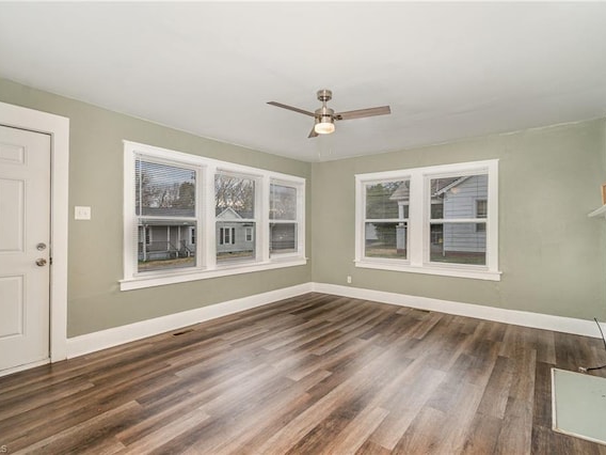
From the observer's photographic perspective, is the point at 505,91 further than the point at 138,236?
No

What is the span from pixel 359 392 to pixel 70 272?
300 cm

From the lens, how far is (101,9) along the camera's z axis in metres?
1.88

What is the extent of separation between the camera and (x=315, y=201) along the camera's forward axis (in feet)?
20.7

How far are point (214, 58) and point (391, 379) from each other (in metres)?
3.02

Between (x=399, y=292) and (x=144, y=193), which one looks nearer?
(x=144, y=193)

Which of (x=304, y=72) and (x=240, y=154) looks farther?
(x=240, y=154)

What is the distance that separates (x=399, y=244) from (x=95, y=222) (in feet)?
14.4

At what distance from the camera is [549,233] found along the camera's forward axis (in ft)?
13.3

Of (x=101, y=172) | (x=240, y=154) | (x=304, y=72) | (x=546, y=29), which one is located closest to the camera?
(x=546, y=29)

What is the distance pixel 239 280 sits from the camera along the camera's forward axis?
4.89m

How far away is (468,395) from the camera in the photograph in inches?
98.2

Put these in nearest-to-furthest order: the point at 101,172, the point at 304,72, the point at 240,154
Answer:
the point at 304,72 < the point at 101,172 < the point at 240,154

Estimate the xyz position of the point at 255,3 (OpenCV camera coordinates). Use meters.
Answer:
(-0.27, -1.29, 1.81)

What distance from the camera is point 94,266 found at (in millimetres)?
3357

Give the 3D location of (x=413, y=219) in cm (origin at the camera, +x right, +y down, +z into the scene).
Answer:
(181, -13, 514)

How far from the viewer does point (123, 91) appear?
9.84 feet

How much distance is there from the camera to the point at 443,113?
356cm

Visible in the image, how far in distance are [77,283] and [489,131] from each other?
5.28 m

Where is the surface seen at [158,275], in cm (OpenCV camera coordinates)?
(-179, 59, 390)

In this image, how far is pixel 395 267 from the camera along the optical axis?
210 inches

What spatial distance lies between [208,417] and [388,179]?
446 cm

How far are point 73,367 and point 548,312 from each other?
5.44m
